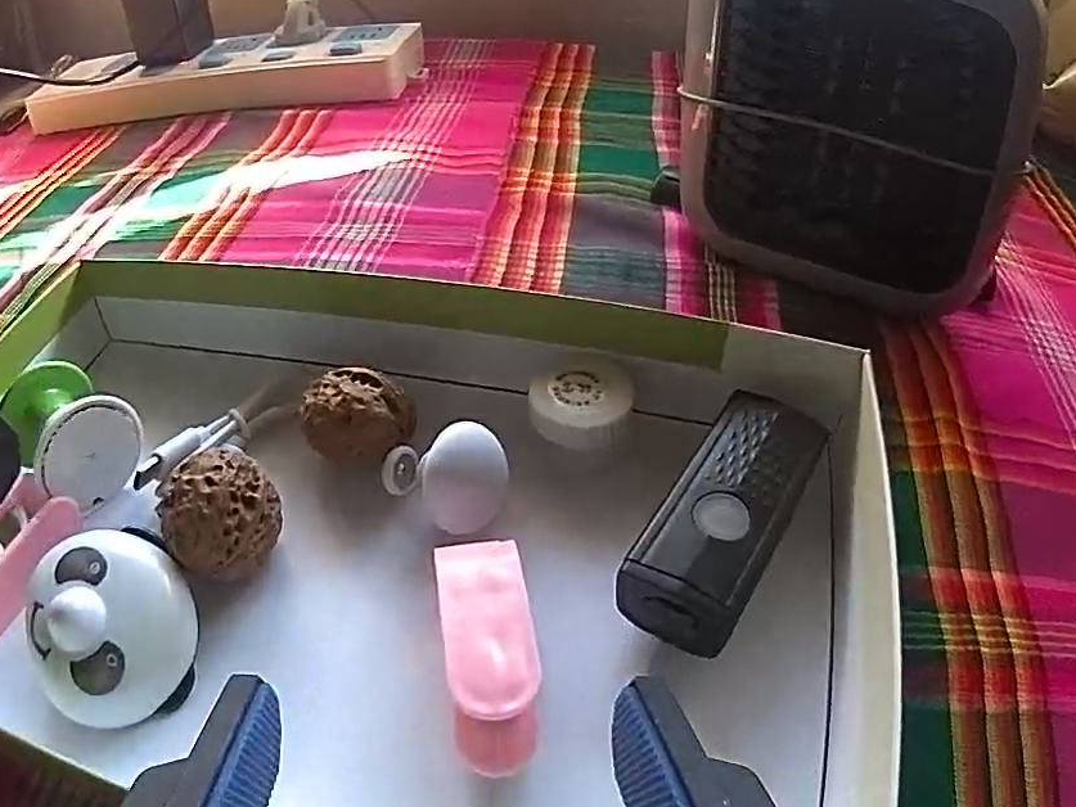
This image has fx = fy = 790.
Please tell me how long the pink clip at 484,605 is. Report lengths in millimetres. Roughly 47 mm at its longest.
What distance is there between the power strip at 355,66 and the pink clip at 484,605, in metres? Close to 0.340 m.
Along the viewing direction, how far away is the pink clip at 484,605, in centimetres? Close to 15.2 cm.
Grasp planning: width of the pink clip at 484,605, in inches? My estimate is 0.7 in.
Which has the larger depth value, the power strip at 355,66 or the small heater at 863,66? The power strip is the more distant one.
